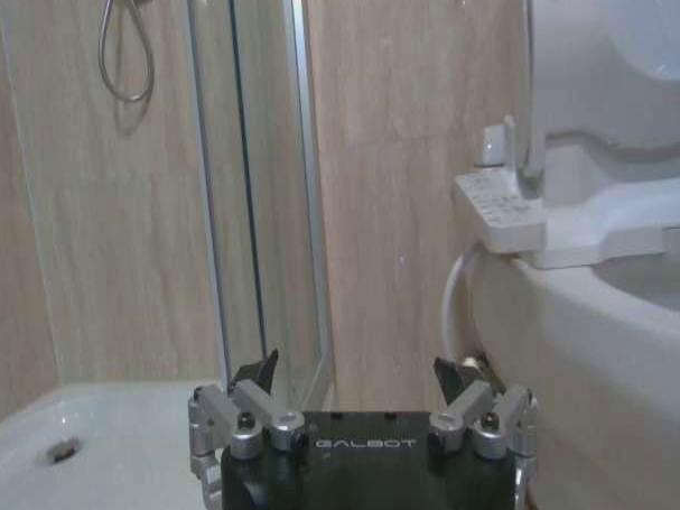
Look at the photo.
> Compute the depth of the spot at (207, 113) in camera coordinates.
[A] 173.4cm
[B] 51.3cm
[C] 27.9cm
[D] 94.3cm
B
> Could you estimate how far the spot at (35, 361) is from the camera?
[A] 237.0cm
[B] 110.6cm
B
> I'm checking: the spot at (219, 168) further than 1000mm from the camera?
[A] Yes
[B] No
B
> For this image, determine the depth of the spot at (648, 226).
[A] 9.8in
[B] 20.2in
B
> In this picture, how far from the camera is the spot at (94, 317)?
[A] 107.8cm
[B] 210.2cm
A
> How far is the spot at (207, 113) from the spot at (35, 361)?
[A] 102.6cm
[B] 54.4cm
A
